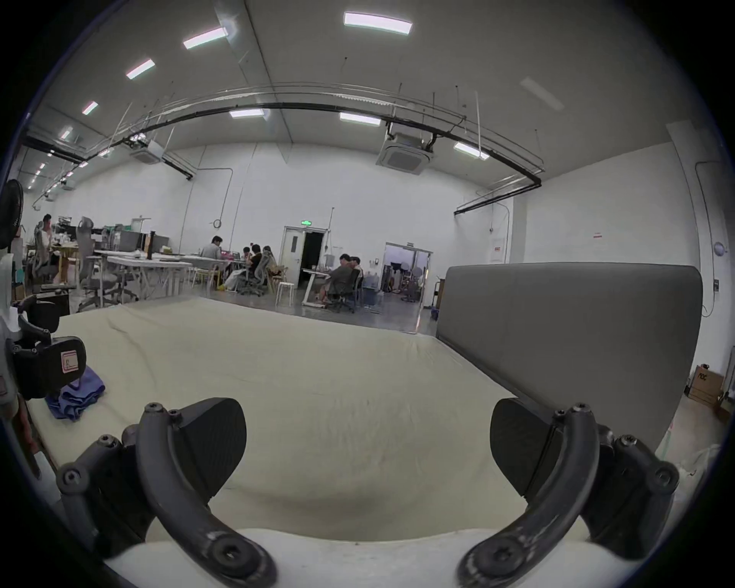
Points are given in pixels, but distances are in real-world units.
From the point at column 242, row 141 to the point at column 293, row 357 it is 9.24m.
Between the point at column 262, row 432 and the point at column 242, row 141, the nearer to the camera turns out to be the point at column 262, row 432.
The distance between the lens and the point at column 497, row 165 is 5.62m.
